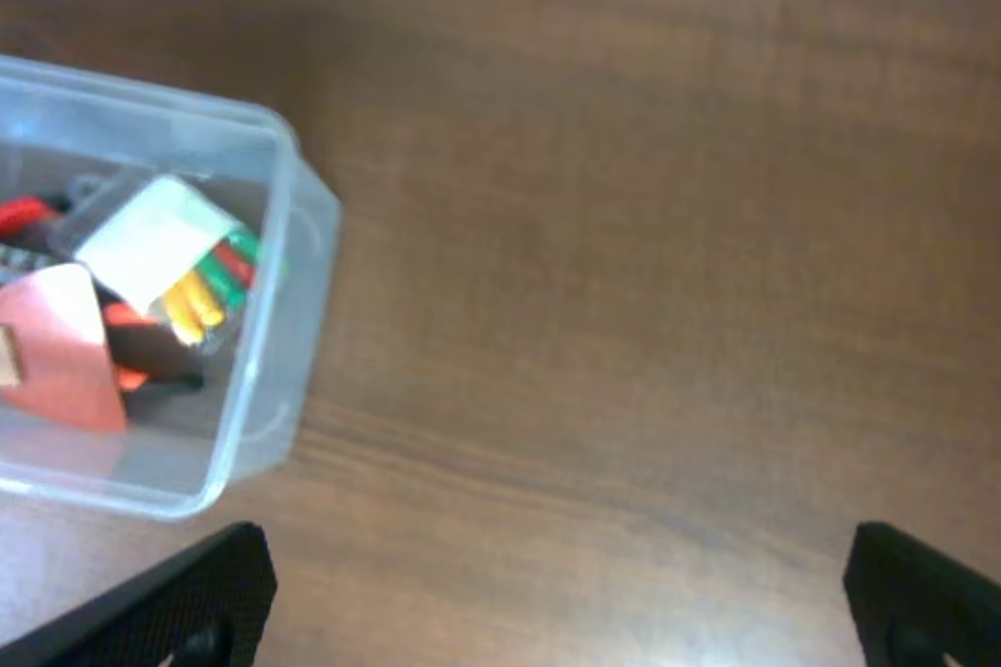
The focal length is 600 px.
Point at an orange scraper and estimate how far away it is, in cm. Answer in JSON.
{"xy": [47, 305], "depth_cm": 32.5}
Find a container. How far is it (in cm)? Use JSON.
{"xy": [64, 127], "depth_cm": 32.9}
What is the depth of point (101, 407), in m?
0.342
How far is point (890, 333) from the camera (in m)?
0.359
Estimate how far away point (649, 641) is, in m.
0.346
